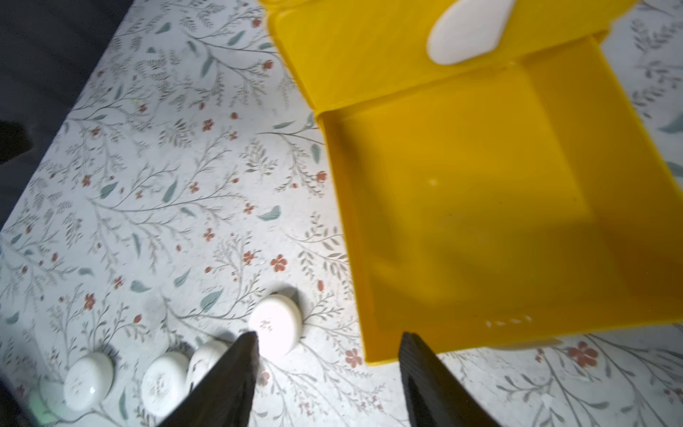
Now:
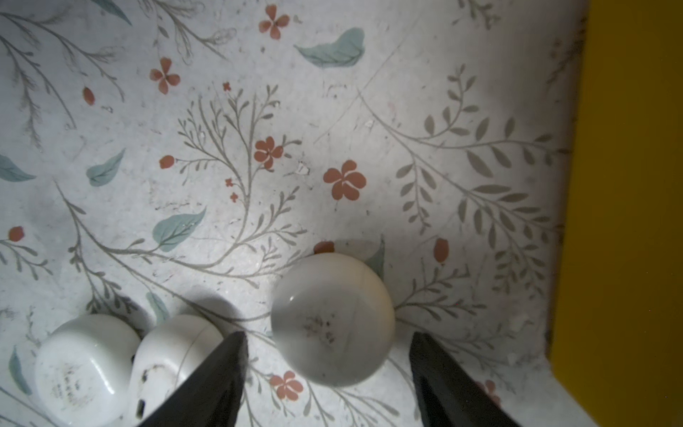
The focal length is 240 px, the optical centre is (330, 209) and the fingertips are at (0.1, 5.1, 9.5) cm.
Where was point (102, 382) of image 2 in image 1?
[174, 381]
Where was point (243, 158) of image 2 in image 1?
[238, 262]
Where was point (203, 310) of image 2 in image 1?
[221, 340]
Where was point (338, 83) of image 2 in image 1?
[272, 225]
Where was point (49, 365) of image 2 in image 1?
[150, 377]
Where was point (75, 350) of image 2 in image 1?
[162, 366]
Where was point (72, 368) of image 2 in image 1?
[161, 375]
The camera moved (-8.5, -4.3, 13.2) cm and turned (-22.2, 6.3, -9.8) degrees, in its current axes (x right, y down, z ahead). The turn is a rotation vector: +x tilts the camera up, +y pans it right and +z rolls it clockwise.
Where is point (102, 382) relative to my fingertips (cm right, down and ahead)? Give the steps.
Match in image 1: (174, 381)
Lens distortion: small
Without the rotation = (174, 381) rotated by (22.2, -6.3, 9.8) degrees = (144, 247)
Shift in y = 247 - 382 = -135 px
Pixels from centre = 247 - 209 = 38 px
Depth = (focal length · move down - pixels from centre · move ahead) / shift = (240 · (-4.3) - 38 · 13.2) / (-135) = (-1032 - 501.6) / (-135) = -1533.6 / (-135) = 11.4 cm
Right of the camera ≈ -10.8 cm
Down from the camera ≈ 7.7 cm
From the fingertips = (right, down, depth) - fingertips = (-10.8, 7.7, 11.4) - (0.1, 5.1, 9.5) = (-10.9, 2.6, 1.9) cm
Between the fingers? no
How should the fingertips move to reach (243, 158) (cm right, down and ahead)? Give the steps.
Match in image 1: (238, 262)
Lens distortion: small
Without the rotation = (238, 262) rotated by (22.2, -6.3, 9.8) degrees = (206, 149)
Shift in x = 206 - 243 = -37 px
Pixels from centre = 206 - 330 = -124 px
Depth = (focal length · move right - pixels from centre · move ahead) / shift = (240 · (-8.5) - (-124) · 13.2) / (-37) = (-2040 - (-1636.8)) / (-37) = -403.2 / (-37) = 10.9 cm
Right of the camera ≈ -3.9 cm
Down from the camera ≈ -2.1 cm
From the fingertips = (right, down, depth) - fingertips = (-3.9, -2.1, 10.9) - (0.1, 5.1, 9.5) = (-4.0, -7.2, 1.4) cm
Between the fingers? no
